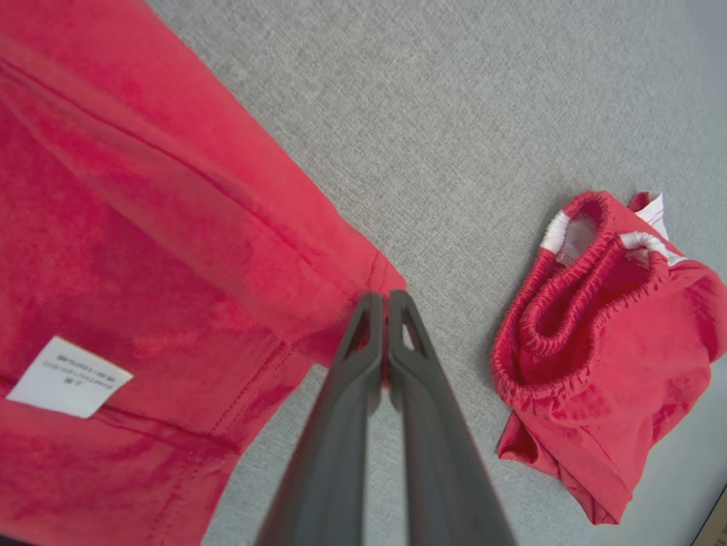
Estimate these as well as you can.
Work out whether the garment at 76,228 or the surface at 669,69 is the more distant one. Answer: the surface at 669,69
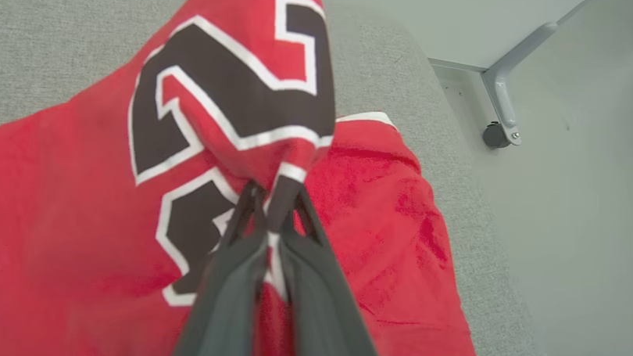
Work out whether the floor at 579,228 or the garment at 71,228 is the more distant one. Answer: the floor
